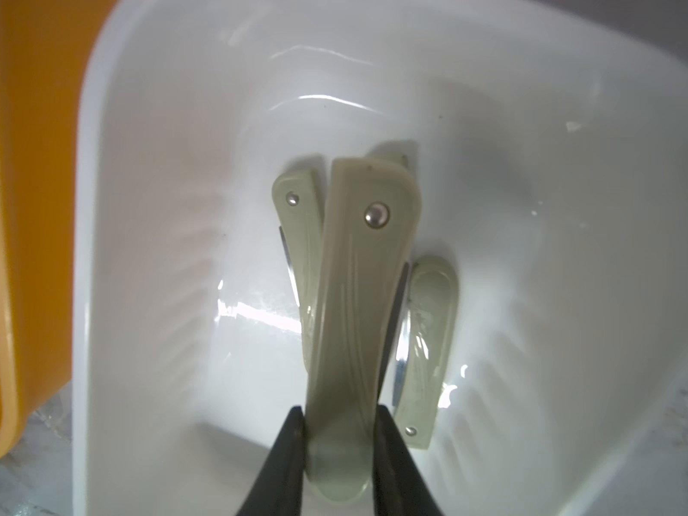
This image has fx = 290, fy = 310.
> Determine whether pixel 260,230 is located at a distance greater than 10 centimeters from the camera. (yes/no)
Yes
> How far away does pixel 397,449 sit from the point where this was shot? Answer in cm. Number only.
7.4
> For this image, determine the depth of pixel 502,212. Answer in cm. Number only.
12.8
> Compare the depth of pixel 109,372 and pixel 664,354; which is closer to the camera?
pixel 664,354
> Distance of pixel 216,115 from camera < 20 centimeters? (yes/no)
Yes
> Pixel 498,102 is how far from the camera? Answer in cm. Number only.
11.6
